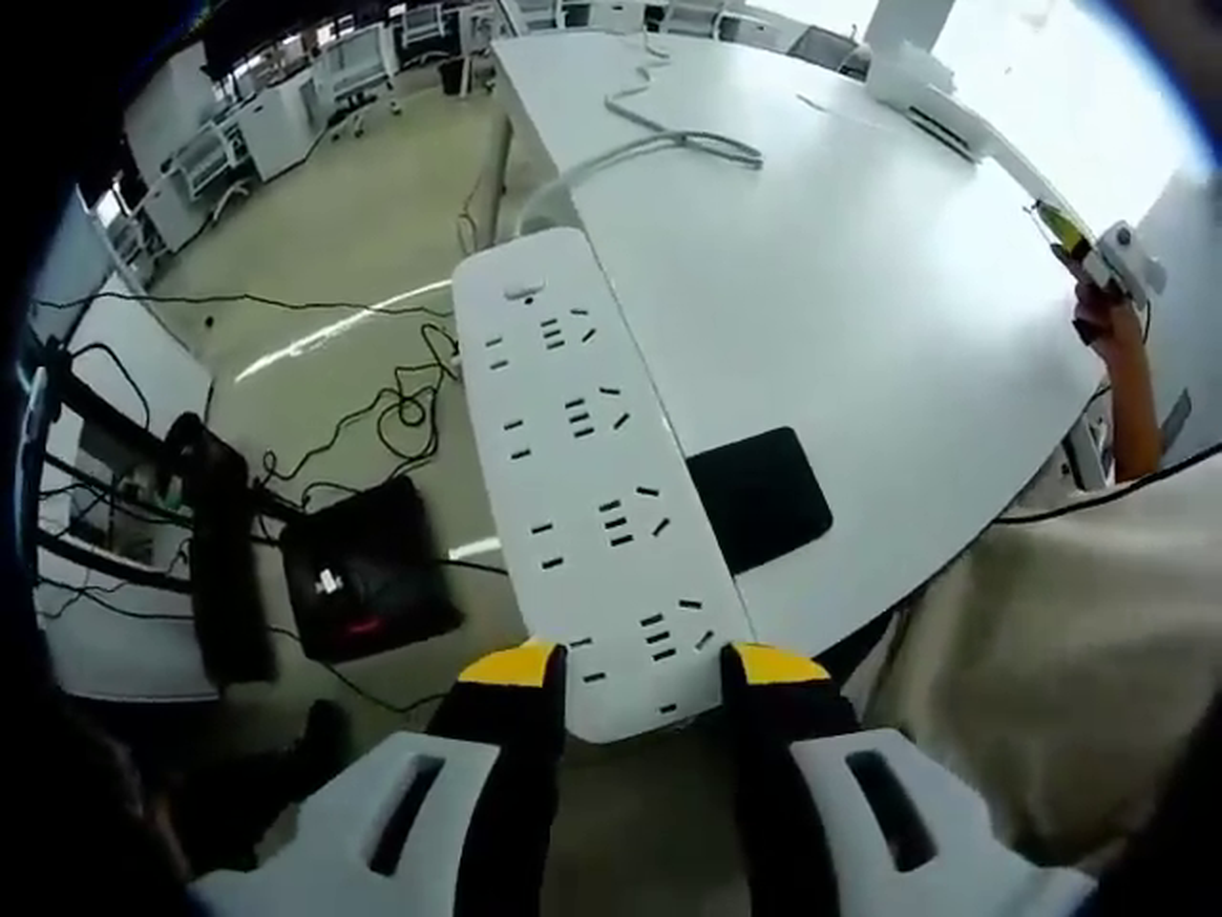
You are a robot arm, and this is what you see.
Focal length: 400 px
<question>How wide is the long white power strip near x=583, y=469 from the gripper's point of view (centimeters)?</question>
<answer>7.2 cm.</answer>
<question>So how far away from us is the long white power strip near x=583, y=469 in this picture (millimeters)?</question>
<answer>142 mm.</answer>
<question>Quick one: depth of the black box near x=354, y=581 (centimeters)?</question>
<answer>70.6 cm.</answer>
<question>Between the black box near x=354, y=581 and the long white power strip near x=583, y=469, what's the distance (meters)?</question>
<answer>0.875 m.</answer>
